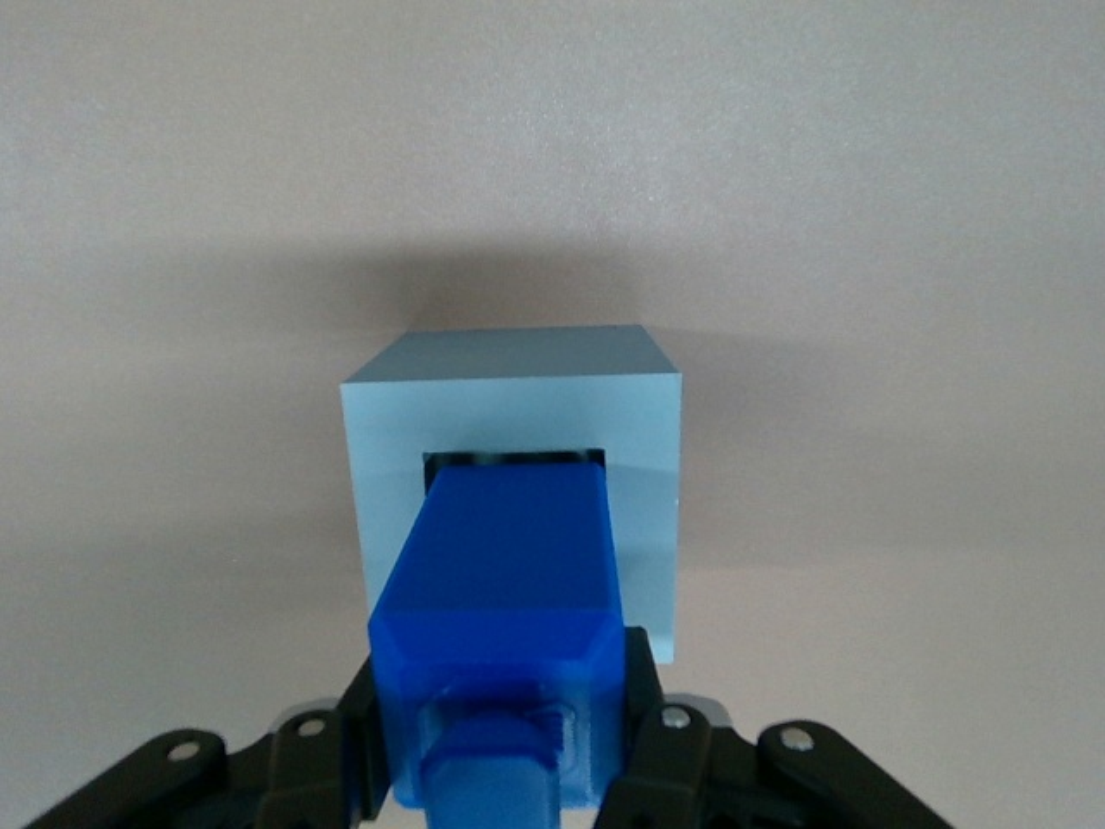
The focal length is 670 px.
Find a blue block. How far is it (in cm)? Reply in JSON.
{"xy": [496, 622], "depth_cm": 12.0}
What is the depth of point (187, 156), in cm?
23.1
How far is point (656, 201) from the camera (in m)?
0.24
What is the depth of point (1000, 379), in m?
0.26
